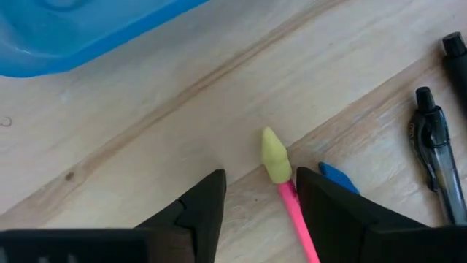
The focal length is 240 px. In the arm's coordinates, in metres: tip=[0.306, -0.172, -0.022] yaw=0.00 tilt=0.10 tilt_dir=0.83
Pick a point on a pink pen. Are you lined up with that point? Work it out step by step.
Pink pen: pixel (289, 191)
Where the gripper would land: (257, 175)
Offset right in the image: about 0.011 m
Offset up in the image: about -0.001 m
Image right, in the arm's axes = (cos(yaw), sin(yaw)) = (cos(0.00), sin(0.00)) = (1.000, 0.000)
Image up, in the arm's axes = (-sin(yaw), cos(yaw)) = (0.000, 1.000)
Move = offset right * image right + offset up * image up = 0.011 * (1.000, 0.000) + (-0.001) * (0.000, 1.000) = (0.011, -0.001) m
New position = tip + move = (0.306, -0.172) + (0.011, -0.001) = (0.317, -0.173) m
Distance to move = sqrt(0.011^2 + (-0.001)^2) = 0.011 m
Lined up (within 0.02 m)? 0.011 < 0.02, so yes
